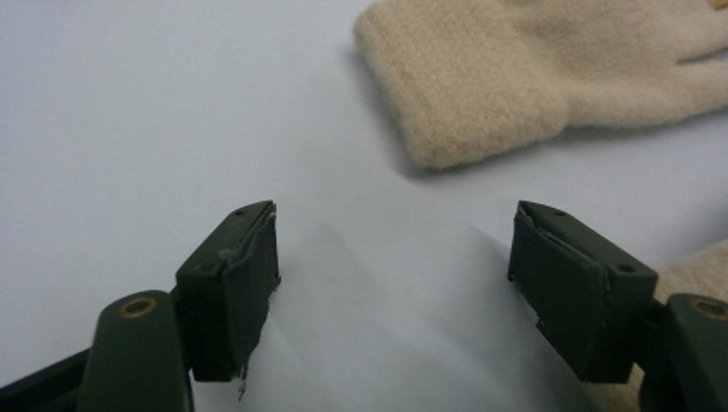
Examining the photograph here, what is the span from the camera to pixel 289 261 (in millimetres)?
109

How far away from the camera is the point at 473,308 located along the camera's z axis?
4.04 inches

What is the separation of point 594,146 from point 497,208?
0.148ft

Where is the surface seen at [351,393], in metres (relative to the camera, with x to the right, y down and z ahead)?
(-0.003, 0.047, 0.092)

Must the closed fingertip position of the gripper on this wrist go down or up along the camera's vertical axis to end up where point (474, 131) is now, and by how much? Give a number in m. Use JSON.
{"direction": "up", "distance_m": 0.029}

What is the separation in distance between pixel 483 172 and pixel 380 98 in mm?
47

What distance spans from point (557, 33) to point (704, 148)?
6.5 cm

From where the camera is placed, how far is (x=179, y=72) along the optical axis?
0.15m

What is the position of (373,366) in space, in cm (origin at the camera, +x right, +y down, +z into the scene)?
(0.3, 4.1, 9.5)

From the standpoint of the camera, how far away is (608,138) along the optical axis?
13.1 cm

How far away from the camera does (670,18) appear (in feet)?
0.44

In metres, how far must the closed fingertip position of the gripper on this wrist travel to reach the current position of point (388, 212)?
0.007

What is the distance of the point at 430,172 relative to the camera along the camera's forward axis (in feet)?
0.41

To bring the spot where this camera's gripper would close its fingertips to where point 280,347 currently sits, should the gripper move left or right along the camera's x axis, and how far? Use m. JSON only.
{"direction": "left", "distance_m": 0.030}

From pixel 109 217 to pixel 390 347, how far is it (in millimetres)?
95

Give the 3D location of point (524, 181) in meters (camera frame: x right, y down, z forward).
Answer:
(0.053, -0.008, 0.123)

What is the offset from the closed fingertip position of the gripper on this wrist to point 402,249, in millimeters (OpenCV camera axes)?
(3, 7, -1)

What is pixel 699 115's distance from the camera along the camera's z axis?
0.444ft

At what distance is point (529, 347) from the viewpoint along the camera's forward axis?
0.10m

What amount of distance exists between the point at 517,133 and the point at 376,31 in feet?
0.20

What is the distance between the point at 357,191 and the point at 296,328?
1.81 inches

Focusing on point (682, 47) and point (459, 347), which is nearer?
point (459, 347)

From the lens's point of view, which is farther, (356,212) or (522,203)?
(356,212)

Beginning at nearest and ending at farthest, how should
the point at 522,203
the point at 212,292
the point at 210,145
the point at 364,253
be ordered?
the point at 212,292 → the point at 522,203 → the point at 364,253 → the point at 210,145

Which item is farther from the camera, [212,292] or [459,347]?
[459,347]

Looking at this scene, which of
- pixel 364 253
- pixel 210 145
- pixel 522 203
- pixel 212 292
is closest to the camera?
pixel 212 292

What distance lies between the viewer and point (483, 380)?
3.69 inches
